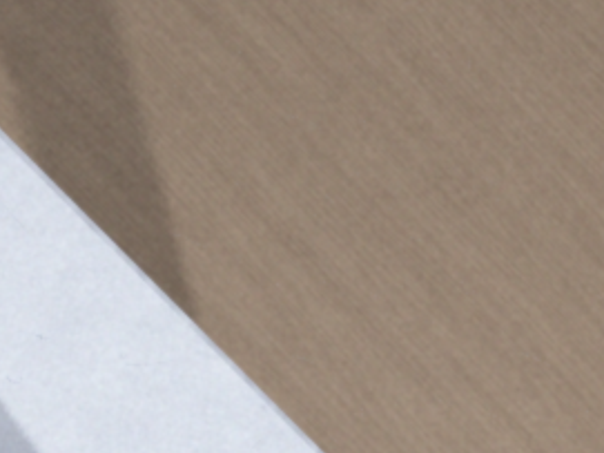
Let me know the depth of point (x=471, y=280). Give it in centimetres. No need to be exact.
Depth: 133 cm.
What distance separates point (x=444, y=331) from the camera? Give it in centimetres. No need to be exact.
Its depth is about 132 cm.
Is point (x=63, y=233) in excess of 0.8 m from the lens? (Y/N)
N
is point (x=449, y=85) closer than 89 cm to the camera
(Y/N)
N
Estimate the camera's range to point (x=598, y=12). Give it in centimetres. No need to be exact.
It's about 140 cm away.
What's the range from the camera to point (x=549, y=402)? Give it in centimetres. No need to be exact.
The depth is 134 cm.
